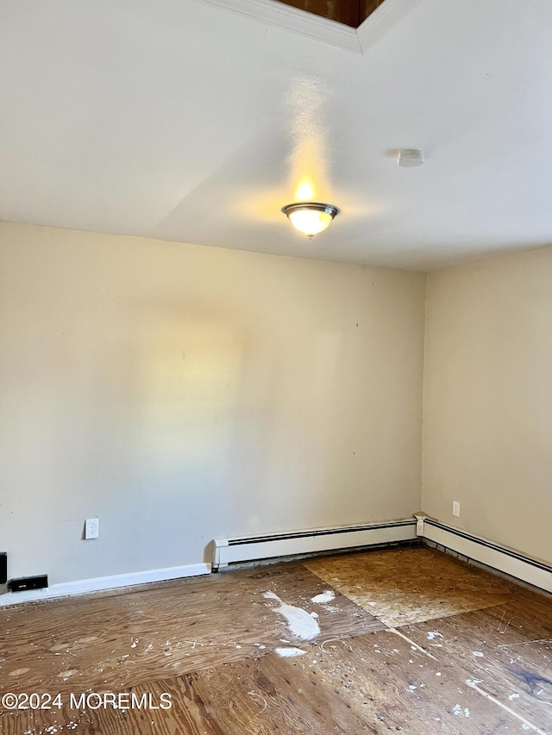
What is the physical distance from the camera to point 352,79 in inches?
54.9

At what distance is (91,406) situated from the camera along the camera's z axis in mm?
3164

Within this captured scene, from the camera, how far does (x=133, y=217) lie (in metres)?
2.81

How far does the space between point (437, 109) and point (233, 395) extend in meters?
2.35

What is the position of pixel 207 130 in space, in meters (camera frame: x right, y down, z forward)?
(-0.23, -0.81, 1.73)

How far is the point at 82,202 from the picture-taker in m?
2.57

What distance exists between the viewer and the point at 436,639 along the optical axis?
8.59 feet

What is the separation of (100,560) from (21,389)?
1161 millimetres

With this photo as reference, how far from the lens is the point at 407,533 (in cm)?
407

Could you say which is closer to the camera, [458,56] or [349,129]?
[458,56]

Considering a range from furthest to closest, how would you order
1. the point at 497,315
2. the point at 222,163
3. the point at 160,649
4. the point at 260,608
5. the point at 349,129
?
the point at 497,315, the point at 260,608, the point at 160,649, the point at 222,163, the point at 349,129

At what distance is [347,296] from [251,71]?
2.63 meters

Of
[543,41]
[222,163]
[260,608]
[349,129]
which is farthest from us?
[260,608]

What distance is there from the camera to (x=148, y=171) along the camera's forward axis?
2121mm

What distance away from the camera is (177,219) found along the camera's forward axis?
112 inches

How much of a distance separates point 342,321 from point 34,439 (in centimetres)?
228

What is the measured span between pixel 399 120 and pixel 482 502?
113 inches

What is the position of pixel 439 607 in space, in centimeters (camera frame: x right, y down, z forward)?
(96, 141, 298)

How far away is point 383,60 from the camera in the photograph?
1306mm

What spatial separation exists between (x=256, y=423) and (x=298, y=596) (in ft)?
3.80

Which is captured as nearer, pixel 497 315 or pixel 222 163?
pixel 222 163

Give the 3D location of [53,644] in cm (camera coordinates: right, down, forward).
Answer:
(-109, 136, 248)

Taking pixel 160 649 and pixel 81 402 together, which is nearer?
pixel 160 649
